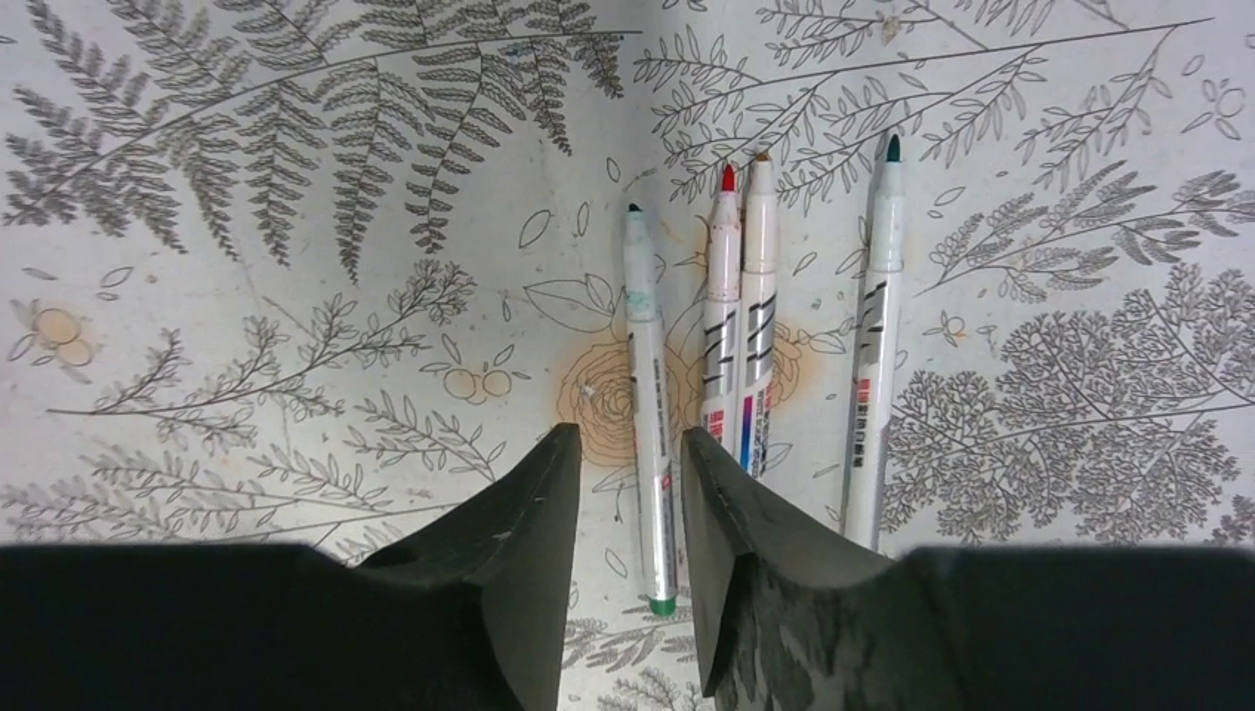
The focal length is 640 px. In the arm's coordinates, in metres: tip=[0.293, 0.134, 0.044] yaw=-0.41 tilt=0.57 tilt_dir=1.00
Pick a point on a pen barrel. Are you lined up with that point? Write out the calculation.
Pen barrel: at (647, 347)
Spot straight below the gripper: (617, 380)
Error right in the image ≈ 0.008 m
Error up in the image ≈ 0.011 m
Image right, in the arm's axes = (cos(yaw), sin(yaw)) = (cos(-0.41), sin(-0.41)) = (0.917, -0.399)
Image up, in the arm's axes = (-sin(yaw), cos(yaw)) = (0.399, 0.917)
Move = error right × image right + error up × image up = 0.008 × (0.917, -0.399) + 0.011 × (0.399, 0.917) = (0.012, 0.007) m
Goal = tip + move = (0.293, 0.134) + (0.012, 0.007) = (0.305, 0.141) m
Distance to move = √(0.012² + 0.007²) = 0.014 m
Lined up (within 0.02 m)? 0.014 < 0.02, so yes
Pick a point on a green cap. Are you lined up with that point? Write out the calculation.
Green cap: at (660, 606)
Spot straight below the gripper: (617, 380)
Error right in the image ≈ 0.012 m
Error up in the image ≈ -0.075 m
Image right, in the arm's axes = (cos(yaw), sin(yaw)) = (cos(-0.41), sin(-0.41)) = (0.917, -0.399)
Image up, in the arm's axes = (-sin(yaw), cos(yaw)) = (0.399, 0.917)
Move = error right × image right + error up × image up = 0.012 × (0.917, -0.399) + (-0.075) × (0.399, 0.917) = (-0.019, -0.074) m
Goal = tip + move = (0.293, 0.134) + (-0.019, -0.074) = (0.274, 0.060) m
Distance to move = √((-0.019)² + (-0.074)²) = 0.076 m
Lined up (within 0.02 m)? 0.076 ≥ 0.02, so no
